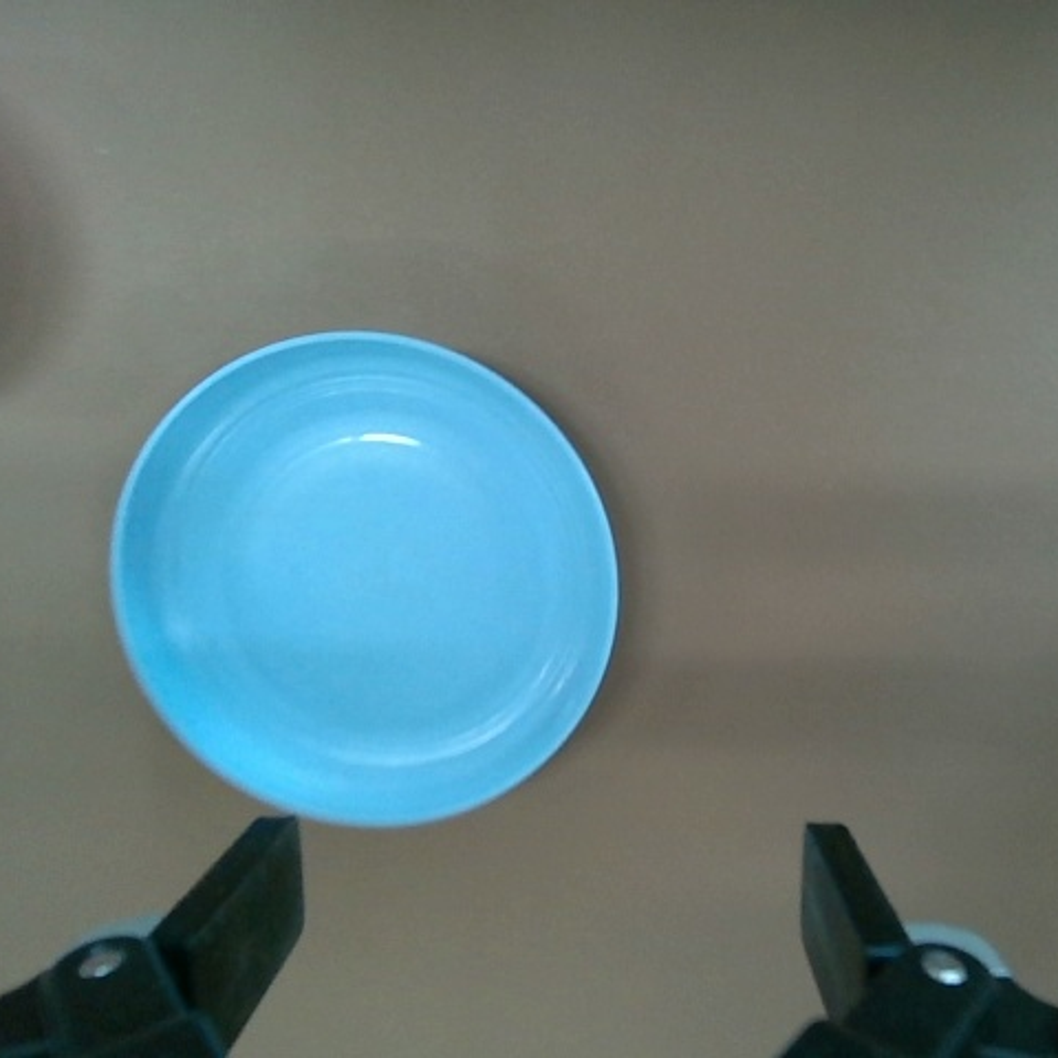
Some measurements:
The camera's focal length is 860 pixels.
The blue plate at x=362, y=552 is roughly 20.0 centimeters across.
